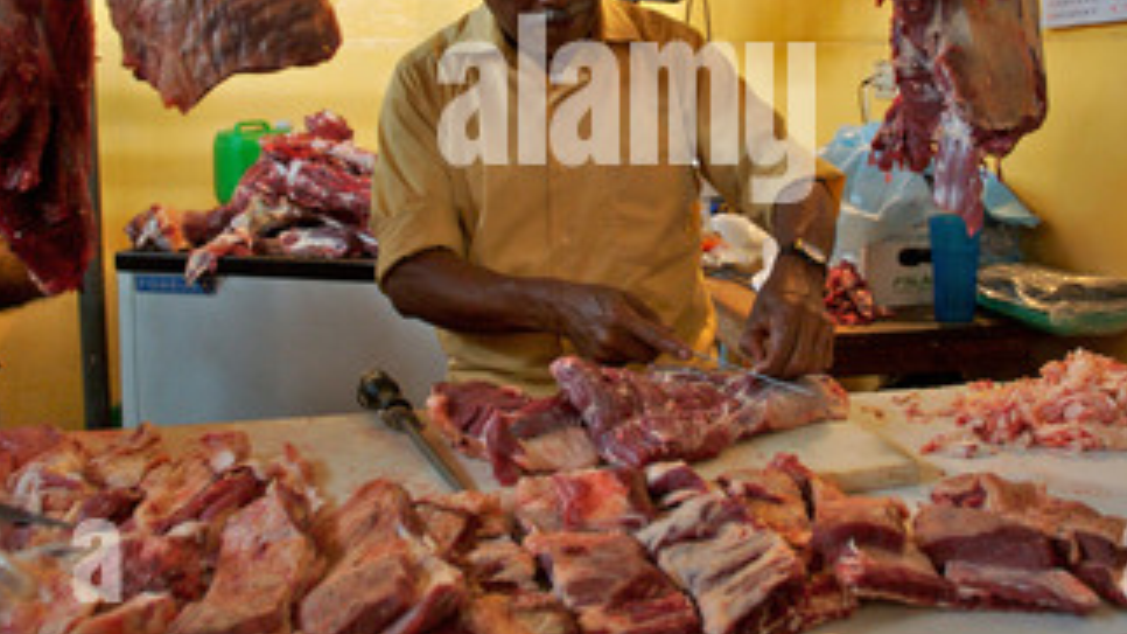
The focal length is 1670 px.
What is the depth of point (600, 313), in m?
2.163
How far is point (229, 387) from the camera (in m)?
3.134
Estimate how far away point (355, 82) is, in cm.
431.4
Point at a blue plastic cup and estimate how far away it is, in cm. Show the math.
Location: (953, 267)
Endpoints: (950, 215), (957, 320)
Span in pixels = √((957 − 950)² + (320 − 215)²) = 105 px
Real span ≈ 15.6 cm
Depth = focal length × real span / span in pixels = 1670 × 15.6 / 105 = 248.1 cm
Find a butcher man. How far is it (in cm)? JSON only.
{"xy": [572, 155], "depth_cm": 250.3}
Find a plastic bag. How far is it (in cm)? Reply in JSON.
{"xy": [1065, 299], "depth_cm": 227.8}
